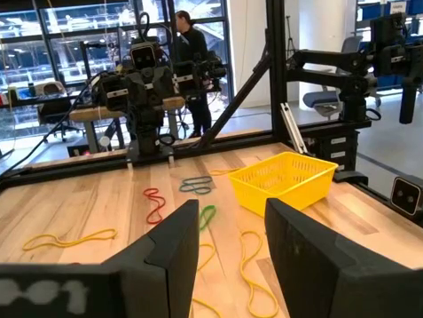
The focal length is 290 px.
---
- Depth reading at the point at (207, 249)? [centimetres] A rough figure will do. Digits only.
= 39
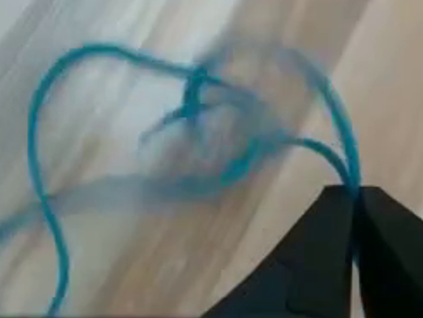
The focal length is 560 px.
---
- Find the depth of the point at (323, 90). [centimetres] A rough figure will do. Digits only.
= 17
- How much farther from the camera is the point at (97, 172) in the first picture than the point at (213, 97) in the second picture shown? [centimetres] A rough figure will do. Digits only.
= 57
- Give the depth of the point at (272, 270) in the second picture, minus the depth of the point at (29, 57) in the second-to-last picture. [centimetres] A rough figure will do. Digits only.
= -359
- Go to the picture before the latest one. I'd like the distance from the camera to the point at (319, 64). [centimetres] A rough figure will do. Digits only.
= 83
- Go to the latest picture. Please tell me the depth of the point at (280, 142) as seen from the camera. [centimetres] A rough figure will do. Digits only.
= 17
